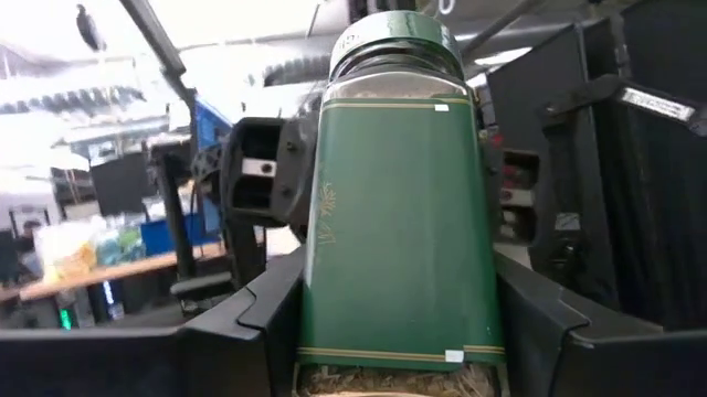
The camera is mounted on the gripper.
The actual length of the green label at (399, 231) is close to 6.6cm.
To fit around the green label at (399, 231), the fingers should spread 4.2cm.
